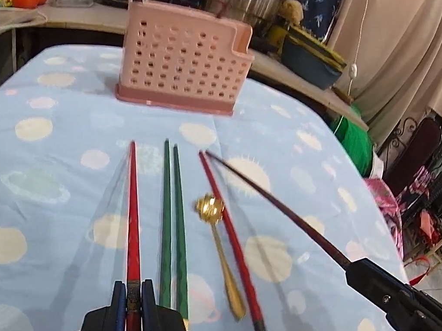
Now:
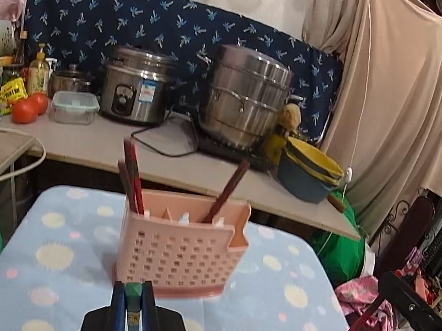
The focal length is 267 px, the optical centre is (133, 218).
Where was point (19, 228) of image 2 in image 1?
[20, 70]
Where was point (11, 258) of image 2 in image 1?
[10, 85]
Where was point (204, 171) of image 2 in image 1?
hidden
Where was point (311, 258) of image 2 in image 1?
[320, 122]
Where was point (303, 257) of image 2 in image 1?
[312, 119]
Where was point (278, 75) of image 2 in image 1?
out of view
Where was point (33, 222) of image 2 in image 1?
[35, 63]
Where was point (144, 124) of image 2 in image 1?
hidden
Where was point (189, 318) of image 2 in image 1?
[199, 124]
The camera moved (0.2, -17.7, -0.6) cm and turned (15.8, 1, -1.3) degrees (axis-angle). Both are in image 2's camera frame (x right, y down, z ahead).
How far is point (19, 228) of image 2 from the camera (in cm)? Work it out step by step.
In image 1: (20, 70)
Lens distortion: too large to triangulate
Depth ≈ 45.7 cm
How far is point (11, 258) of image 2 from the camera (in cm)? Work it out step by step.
In image 1: (10, 85)
Lens distortion: too large to triangulate
Depth ≈ 39.7 cm
